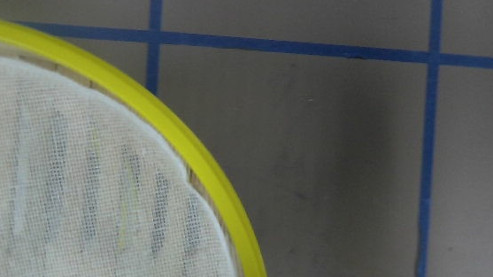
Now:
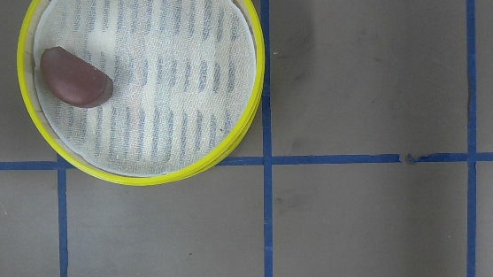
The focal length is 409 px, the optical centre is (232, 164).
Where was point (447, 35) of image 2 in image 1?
[395, 172]
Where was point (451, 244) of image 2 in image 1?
out of view
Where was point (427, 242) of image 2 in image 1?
out of view
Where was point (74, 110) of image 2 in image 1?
out of view
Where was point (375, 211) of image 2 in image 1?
out of view
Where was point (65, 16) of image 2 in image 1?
out of view
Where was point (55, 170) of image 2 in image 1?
out of view
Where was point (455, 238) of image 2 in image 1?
out of view
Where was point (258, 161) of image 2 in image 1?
out of view
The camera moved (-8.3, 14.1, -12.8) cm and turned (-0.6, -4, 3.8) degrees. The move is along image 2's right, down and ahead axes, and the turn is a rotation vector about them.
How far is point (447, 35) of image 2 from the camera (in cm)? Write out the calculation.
Match in image 1: (395, 172)
Lens distortion: small
With the camera's turn undone = (395, 172) rotated by (0.6, 4, -3.8) degrees = (429, 156)
Shift in y = 156 - 35 = 121 px
Pixels from centre = 156 - 164 = -8 px
Depth = (focal length * move down - pixels from centre * move ahead) / shift = (409 * 14.1 - (-8) * (-12.8)) / 121 = (5766.9 - 102.4) / 121 = 5664.5 / 121 = 46.8 cm
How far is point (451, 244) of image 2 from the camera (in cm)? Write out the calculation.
Match in image 1: out of view, so can't triangulate
Depth by eye ≈ 47.9 cm
